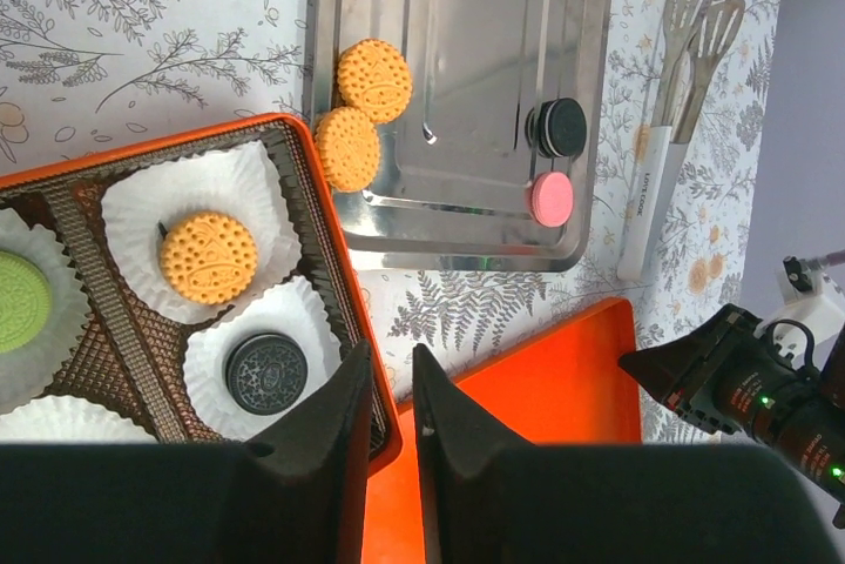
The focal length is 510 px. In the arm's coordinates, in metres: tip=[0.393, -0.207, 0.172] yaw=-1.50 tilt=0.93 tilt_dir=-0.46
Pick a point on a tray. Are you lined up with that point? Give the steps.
Tray: at (504, 55)
Where the gripper would land if lowered vertically: (242, 297)
Gap right in the image ≈ 0.200 m
Gap up in the image ≈ 0.166 m
Image right, in the arm's axes = (cos(yaw), sin(yaw)) = (cos(-1.50), sin(-1.50)) = (0.071, -0.997)
Image up, in the arm's axes = (-sin(yaw), cos(yaw)) = (0.997, 0.071)
Move = gap right * image right + gap up * image up = 0.200 * (0.071, -0.997) + 0.166 * (0.997, 0.071) = (0.180, -0.188) m
New position = tip + move = (0.393, -0.207) + (0.180, -0.188) = (0.573, -0.395) m
Distance to move = sqrt(0.180^2 + (-0.188)^2) = 0.260 m
Lined up (within 0.02 m)? 0.260 >= 0.02, so no
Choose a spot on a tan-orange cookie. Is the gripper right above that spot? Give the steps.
Tan-orange cookie: at (207, 249)
Where the gripper would land if lowered vertically: (242, 297)
Gap right in the image ≈ -0.018 m
Gap up in the image ≈ 0.026 m
Image right, in the arm's axes = (cos(yaw), sin(yaw)) = (cos(-1.50), sin(-1.50)) = (0.071, -0.997)
Image up, in the arm's axes = (-sin(yaw), cos(yaw)) = (0.997, 0.071)
Move = gap right * image right + gap up * image up = -0.018 * (0.071, -0.997) + 0.026 * (0.997, 0.071) = (0.025, 0.020) m
New position = tip + move = (0.393, -0.207) + (0.025, 0.020) = (0.418, -0.187) m
Distance to move = sqrt(0.025^2 + 0.020^2) = 0.032 m
Lined up (within 0.02 m)? 0.032 >= 0.02, so no
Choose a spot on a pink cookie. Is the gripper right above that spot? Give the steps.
Pink cookie: at (553, 202)
Where the gripper would land if lowered vertically: (242, 297)
Gap right in the image ≈ 0.255 m
Gap up in the image ≈ 0.060 m
Image right, in the arm's axes = (cos(yaw), sin(yaw)) = (cos(-1.50), sin(-1.50)) = (0.071, -0.997)
Image up, in the arm's axes = (-sin(yaw), cos(yaw)) = (0.997, 0.071)
Move = gap right * image right + gap up * image up = 0.255 * (0.071, -0.997) + 0.060 * (0.997, 0.071) = (0.078, -0.250) m
New position = tip + move = (0.393, -0.207) + (0.078, -0.250) = (0.471, -0.457) m
Distance to move = sqrt(0.078^2 + (-0.250)^2) = 0.262 m
Lined up (within 0.02 m)? 0.262 >= 0.02, so no
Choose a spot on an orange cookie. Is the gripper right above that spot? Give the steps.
Orange cookie: at (349, 147)
Where the gripper would land if lowered vertically: (242, 297)
Gap right in the image ≈ 0.062 m
Gap up in the image ≈ 0.084 m
Image right, in the arm's axes = (cos(yaw), sin(yaw)) = (cos(-1.50), sin(-1.50)) = (0.071, -0.997)
Image up, in the arm's axes = (-sin(yaw), cos(yaw)) = (0.997, 0.071)
Move = gap right * image right + gap up * image up = 0.062 * (0.071, -0.997) + 0.084 * (0.997, 0.071) = (0.088, -0.056) m
New position = tip + move = (0.393, -0.207) + (0.088, -0.056) = (0.481, -0.263) m
Distance to move = sqrt(0.088^2 + (-0.056)^2) = 0.104 m
Lined up (within 0.02 m)? 0.104 >= 0.02, so no
